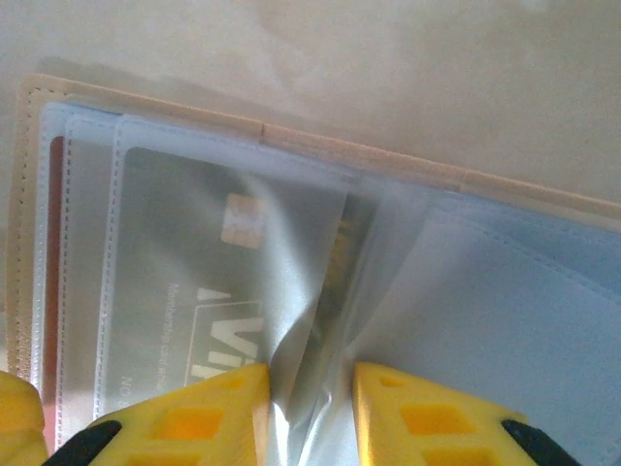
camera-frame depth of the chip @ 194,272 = 3 in.
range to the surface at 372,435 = 3 in.
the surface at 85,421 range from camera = 4 in.
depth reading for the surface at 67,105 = 4 in.
